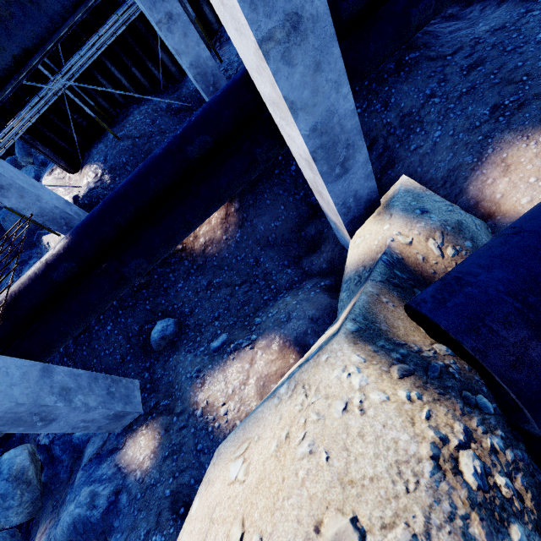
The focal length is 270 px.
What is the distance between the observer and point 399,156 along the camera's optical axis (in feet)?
16.3

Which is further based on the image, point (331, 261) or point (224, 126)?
point (331, 261)

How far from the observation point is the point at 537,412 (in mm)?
1343

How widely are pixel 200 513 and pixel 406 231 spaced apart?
118 inches

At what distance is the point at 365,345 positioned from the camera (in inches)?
58.8

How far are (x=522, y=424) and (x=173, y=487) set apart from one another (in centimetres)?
428

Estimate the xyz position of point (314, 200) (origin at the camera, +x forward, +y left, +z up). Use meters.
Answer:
(5.88, -0.97, 1.52)

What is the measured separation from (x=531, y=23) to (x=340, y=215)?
183 inches

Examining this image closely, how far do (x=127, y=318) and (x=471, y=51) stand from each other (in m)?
8.70

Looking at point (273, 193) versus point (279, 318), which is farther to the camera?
point (273, 193)

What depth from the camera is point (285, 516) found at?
908mm

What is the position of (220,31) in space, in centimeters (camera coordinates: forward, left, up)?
(916, 170, 809)

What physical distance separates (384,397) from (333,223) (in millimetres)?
3419

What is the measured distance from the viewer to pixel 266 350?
451 cm

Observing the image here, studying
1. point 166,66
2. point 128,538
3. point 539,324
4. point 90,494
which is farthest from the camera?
point 166,66

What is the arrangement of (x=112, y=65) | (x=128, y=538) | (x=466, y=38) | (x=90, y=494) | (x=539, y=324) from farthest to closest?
(x=112, y=65) → (x=466, y=38) → (x=90, y=494) → (x=128, y=538) → (x=539, y=324)

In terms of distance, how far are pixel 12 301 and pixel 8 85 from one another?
186 inches

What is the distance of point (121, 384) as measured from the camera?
4.56m

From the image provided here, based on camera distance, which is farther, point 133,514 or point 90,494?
point 90,494

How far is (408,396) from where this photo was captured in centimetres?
124

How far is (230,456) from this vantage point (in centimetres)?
143

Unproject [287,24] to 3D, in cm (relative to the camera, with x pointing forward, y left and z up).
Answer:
(201, -13, 183)

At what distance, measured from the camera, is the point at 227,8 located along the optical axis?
2.01 m
